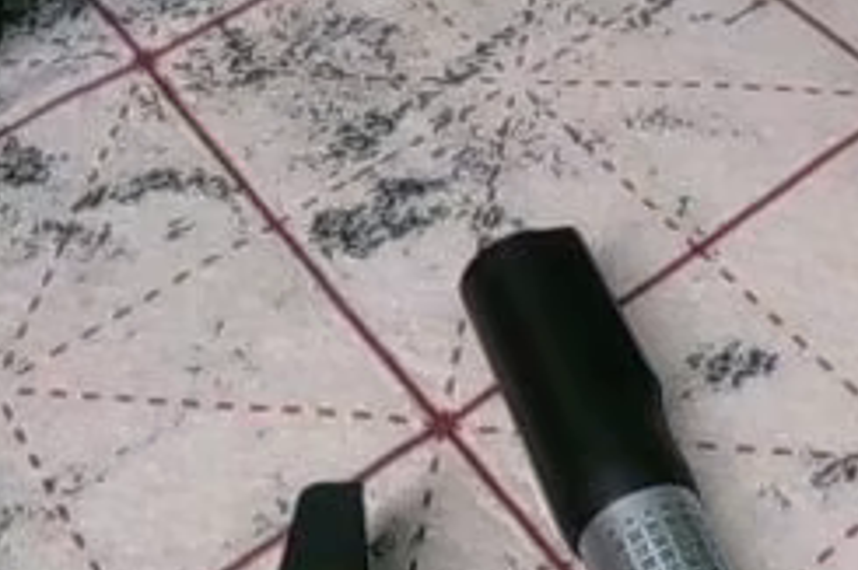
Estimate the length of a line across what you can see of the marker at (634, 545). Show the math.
Actual size: about 1.6 cm
Edge pixels: (587, 566), (705, 514)
Apparent size = sqrt((705 - 587)^2 + (566 - 514)^2) = 129 px
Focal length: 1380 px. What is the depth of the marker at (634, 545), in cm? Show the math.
Distance from the camera = focal length * actual size / apparent size = 1380 * 1.6 / 129 = 17.1 cm
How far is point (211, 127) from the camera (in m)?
0.249
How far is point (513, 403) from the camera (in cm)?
19.4
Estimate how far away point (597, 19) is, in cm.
26.2
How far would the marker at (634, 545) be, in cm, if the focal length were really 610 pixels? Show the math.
Distance from the camera = focal length * actual size / apparent size = 610 * 1.6 / 129 = 7.6 cm
